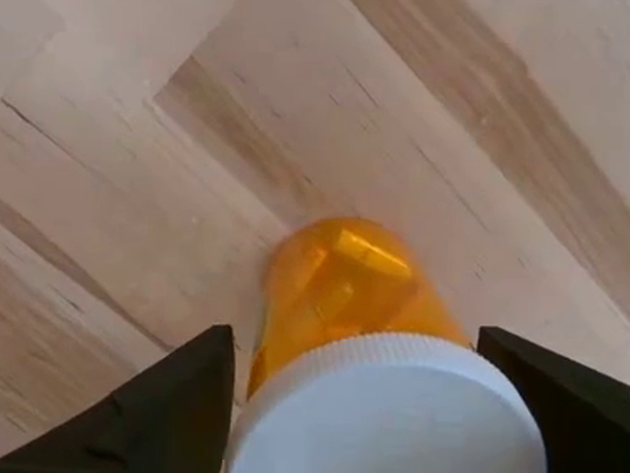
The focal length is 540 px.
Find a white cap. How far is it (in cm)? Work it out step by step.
Pixel: (386, 445)
Endpoints: (229, 442), (542, 442)
Size in pixels = 542 − 229 = 313 px
Real size ≈ 4.0 cm
Depth = focal length × real size ÷ size in pixels = 540 × 4.0 ÷ 313 = 6.9 cm
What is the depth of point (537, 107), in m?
0.12
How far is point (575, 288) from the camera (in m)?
0.14
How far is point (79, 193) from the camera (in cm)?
12.4
